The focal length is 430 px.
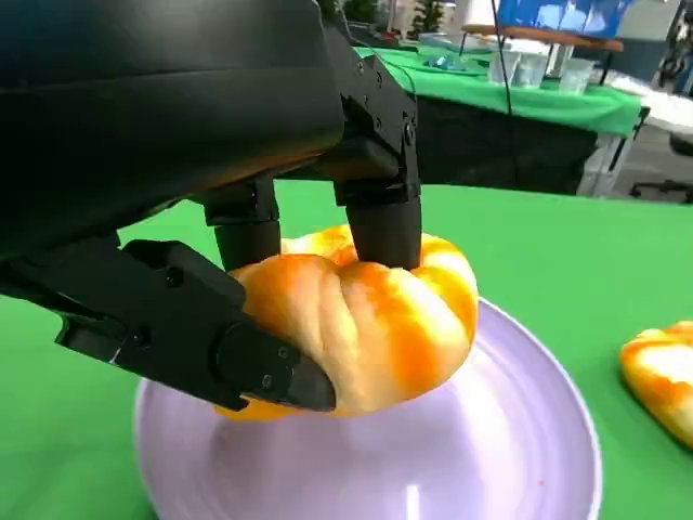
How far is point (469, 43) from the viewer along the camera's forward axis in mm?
1284

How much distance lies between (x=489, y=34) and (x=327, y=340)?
3.527 feet

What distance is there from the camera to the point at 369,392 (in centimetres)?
13.2

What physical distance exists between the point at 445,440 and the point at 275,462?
76 millimetres

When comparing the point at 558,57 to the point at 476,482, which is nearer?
the point at 476,482

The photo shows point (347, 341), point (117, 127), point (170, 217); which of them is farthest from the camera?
point (170, 217)

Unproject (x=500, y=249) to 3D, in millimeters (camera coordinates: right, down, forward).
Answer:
(131, -11, 376)

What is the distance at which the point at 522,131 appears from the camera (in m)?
0.818

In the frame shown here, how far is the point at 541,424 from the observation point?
196 mm

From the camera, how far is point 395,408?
20.5cm

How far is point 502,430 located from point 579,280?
0.632ft

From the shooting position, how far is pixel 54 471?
6.44 inches

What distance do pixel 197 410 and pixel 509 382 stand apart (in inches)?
6.06

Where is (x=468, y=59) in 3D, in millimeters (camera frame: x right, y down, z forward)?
(292, -512, 1066)

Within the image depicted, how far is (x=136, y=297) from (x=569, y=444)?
0.182m

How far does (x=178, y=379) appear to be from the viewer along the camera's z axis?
8.5 centimetres

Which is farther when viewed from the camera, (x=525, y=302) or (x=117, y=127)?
(x=525, y=302)

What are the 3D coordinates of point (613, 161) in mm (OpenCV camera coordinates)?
(529, -203, 856)

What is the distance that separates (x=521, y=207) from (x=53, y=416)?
0.451 metres

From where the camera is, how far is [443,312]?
13.6 cm

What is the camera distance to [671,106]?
3.533ft

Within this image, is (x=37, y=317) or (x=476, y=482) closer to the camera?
(x=476, y=482)

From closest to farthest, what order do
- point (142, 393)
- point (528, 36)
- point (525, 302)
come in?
point (142, 393), point (525, 302), point (528, 36)
